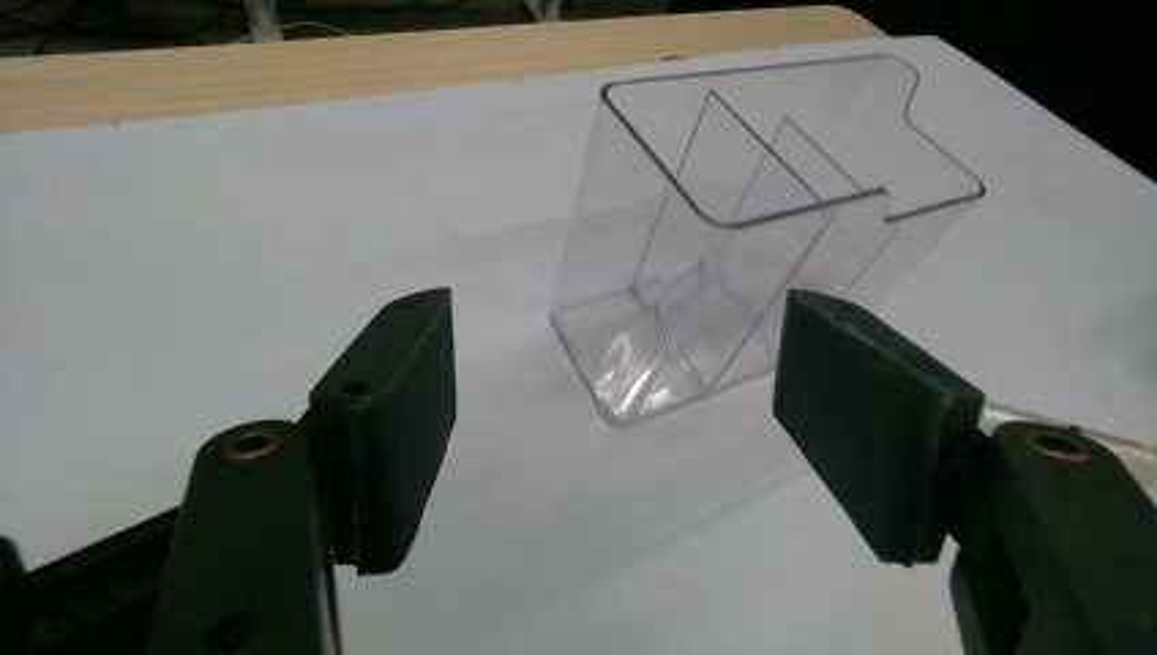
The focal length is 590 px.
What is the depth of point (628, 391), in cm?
20.6
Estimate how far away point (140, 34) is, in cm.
135.1
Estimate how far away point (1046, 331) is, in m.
0.295
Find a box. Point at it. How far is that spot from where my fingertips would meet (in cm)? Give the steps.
Where the fingertips would meet: pixel (631, 338), depth ≈ 11.2 cm
Box: pixel (743, 260), depth ≈ 15.2 cm
Ahead = object depth − fingertip depth = 15.2 − 11.2 = 4.0 cm
Right of the fingertips ≈ 3.3 cm
Down from the fingertips ≈ -1.9 cm
Straight-line distance = √(ahead² + right² + down²) = √(4.0² + 3.3² + (-1.9)²) = 5.5 cm
